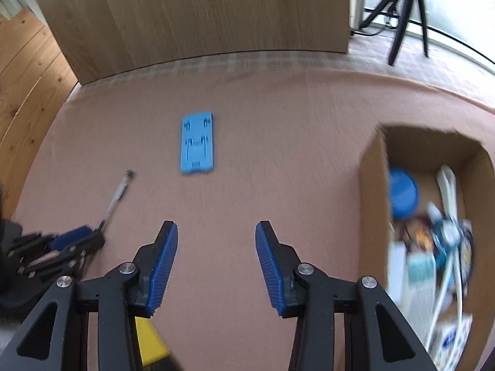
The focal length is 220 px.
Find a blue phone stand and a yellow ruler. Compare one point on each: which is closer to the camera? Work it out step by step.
Blue phone stand: pixel (198, 143), depth: about 24.5 cm
Yellow ruler: pixel (151, 343), depth: about 15.7 cm
Depths: 15.7 < 24.5
Answer: yellow ruler
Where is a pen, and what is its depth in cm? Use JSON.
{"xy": [117, 199], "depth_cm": 24.4}
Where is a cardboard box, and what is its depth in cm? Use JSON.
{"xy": [373, 179], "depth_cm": 15.1}
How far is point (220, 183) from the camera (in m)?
0.222
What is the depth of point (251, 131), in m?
0.242
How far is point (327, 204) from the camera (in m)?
0.185
